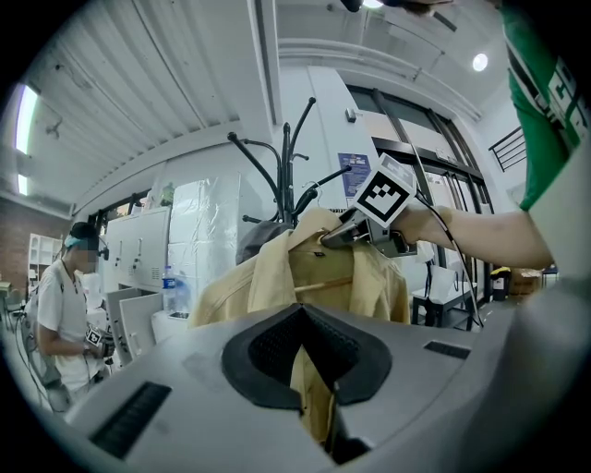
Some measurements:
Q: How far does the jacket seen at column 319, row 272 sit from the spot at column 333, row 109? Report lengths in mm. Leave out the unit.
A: 1909
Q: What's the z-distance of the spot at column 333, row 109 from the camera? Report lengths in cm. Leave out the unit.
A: 128.0
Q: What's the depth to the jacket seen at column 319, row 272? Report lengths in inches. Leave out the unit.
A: 10.1
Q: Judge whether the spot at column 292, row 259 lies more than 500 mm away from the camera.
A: no
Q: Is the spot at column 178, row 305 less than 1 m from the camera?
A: yes
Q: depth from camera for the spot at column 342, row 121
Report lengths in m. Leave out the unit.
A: 1.238
